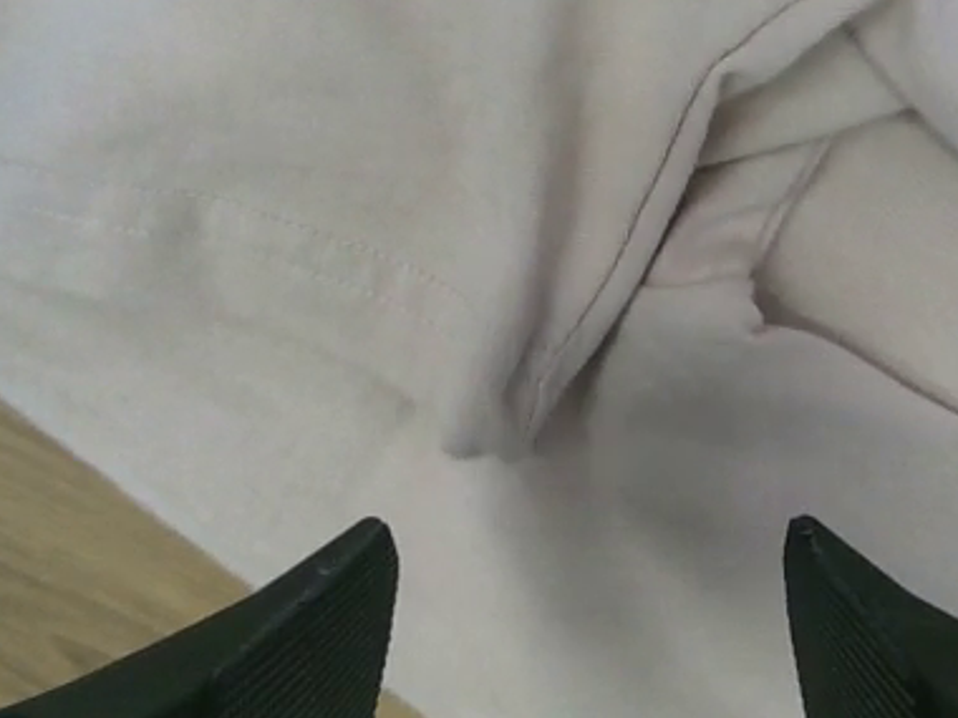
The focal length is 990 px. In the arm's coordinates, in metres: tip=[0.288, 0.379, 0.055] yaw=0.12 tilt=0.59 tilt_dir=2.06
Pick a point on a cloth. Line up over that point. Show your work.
Cloth: pixel (586, 192)
Going straight down, the gripper lands at: (634, 459)
Gap right in the picture ≈ -0.007 m
Gap up in the picture ≈ 0.047 m
Picture right, in the arm's axes = (cos(yaw), sin(yaw)) = (cos(0.12), sin(0.12)) = (0.993, 0.120)
Picture up, in the arm's axes = (-sin(yaw), cos(yaw)) = (-0.120, 0.993)
Move = gap right × picture right + gap up × picture up = -0.007 × (0.993, 0.120) + 0.047 × (-0.120, 0.993) = (-0.013, 0.046) m
Goal = tip + move = (0.288, 0.379) + (-0.013, 0.046) = (0.275, 0.425) m
Length of the move = √((-0.013)² + 0.046²) = 0.048 m
Lined up before the move (within 0.02 m)? 0.048 ≥ 0.02, so no
